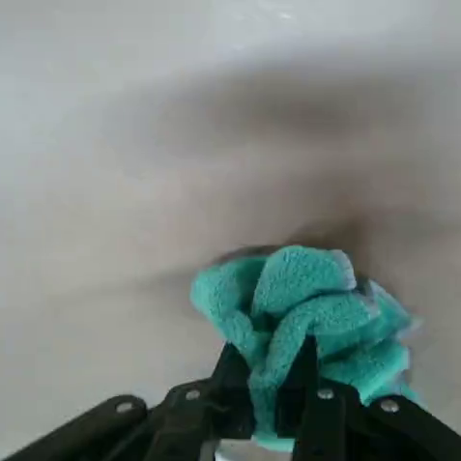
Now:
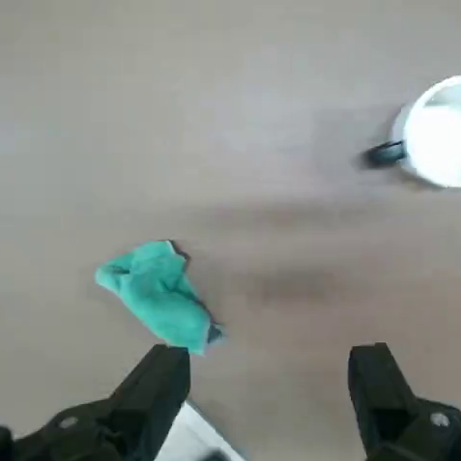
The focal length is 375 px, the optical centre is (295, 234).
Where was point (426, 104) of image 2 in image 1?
out of view
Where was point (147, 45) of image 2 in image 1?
out of view
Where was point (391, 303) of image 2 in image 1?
out of view
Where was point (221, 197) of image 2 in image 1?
out of view
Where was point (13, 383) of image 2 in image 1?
out of view
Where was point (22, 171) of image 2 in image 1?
out of view
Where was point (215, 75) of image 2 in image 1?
out of view
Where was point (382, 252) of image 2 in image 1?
out of view
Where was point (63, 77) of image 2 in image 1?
out of view
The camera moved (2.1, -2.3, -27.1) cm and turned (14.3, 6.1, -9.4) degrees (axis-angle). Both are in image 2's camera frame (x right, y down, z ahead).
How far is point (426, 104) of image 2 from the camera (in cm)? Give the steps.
Same point in image 1: out of view, so can't triangulate
Depth ~ 38.4 cm
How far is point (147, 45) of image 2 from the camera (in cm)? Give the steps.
Same point in image 1: out of view, so can't triangulate
Depth ~ 39.0 cm
